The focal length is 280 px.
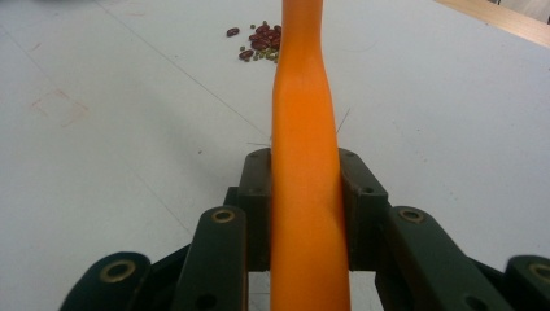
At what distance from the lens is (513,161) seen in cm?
22.6

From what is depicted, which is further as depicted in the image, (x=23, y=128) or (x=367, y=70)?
(x=367, y=70)

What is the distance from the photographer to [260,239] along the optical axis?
79 mm

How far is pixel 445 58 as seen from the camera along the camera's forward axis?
0.950ft

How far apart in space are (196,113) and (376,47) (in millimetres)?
198

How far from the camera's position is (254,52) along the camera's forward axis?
0.282 meters

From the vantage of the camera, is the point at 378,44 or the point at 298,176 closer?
the point at 298,176

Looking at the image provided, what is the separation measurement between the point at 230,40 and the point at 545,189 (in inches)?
11.86

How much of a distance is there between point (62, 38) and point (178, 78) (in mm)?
136

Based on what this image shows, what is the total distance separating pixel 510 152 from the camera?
0.230 metres

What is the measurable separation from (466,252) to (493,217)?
3.8 cm

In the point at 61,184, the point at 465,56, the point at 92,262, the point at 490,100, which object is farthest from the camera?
the point at 465,56

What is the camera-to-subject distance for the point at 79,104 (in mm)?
239

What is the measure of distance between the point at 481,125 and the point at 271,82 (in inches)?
7.44

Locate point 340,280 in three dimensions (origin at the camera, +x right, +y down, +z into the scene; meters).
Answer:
(0.018, 0.033, 0.075)

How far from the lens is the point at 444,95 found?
0.860 feet

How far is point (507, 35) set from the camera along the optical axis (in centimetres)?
31.5

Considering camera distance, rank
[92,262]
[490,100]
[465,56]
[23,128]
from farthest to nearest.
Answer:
[465,56] → [490,100] → [23,128] → [92,262]

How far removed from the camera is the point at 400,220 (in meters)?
0.069

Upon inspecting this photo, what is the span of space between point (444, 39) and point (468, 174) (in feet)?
0.561

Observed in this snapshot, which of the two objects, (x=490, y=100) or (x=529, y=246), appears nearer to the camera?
(x=529, y=246)

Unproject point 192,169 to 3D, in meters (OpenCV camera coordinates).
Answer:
(-0.061, 0.010, 0.210)

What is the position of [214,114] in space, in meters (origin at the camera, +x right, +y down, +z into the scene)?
(-0.051, -0.034, 0.238)
